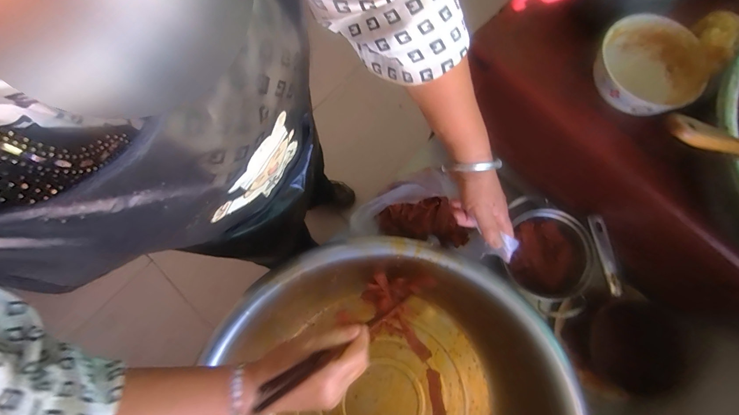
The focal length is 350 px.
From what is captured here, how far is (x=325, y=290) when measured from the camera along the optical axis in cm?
63.0

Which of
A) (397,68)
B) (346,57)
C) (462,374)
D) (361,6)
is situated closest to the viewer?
(361,6)

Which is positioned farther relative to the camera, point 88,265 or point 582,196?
point 582,196

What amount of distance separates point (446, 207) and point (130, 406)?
20.40 inches

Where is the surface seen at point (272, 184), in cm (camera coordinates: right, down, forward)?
(-10.8, -2.6, 38.7)

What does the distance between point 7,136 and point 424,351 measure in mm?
639

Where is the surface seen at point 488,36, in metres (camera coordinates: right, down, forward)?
(0.179, -0.257, 0.516)

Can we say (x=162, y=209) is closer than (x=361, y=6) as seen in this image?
Yes

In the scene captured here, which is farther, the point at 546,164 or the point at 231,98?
the point at 546,164

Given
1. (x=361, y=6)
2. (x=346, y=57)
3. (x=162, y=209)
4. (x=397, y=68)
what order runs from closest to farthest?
(x=162, y=209)
(x=361, y=6)
(x=397, y=68)
(x=346, y=57)

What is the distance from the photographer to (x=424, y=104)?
0.399 meters

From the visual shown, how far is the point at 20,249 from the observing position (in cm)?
18.7

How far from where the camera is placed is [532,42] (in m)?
0.526

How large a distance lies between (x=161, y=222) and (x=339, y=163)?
1.125 meters

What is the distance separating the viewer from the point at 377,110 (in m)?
1.286

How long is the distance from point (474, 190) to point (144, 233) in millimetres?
330

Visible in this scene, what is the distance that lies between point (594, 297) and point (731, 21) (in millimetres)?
452

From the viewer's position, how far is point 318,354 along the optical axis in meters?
0.350

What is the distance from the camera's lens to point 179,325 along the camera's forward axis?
1208 millimetres

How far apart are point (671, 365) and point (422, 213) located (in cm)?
46.1

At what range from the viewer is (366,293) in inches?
25.97

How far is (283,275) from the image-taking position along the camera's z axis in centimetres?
52.1

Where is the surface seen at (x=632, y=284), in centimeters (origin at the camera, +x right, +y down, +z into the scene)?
(50.7, 14.8, 65.1)
